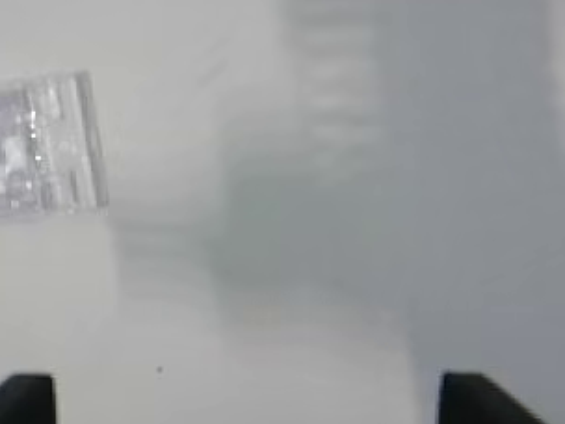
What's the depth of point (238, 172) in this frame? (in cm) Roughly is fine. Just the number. 25
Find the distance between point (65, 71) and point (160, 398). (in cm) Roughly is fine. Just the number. 10
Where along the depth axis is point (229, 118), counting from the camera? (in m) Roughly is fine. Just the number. 0.25
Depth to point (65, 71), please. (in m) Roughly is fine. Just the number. 0.24
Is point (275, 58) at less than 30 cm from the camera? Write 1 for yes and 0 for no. 1
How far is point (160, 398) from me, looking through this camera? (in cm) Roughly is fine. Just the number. 26
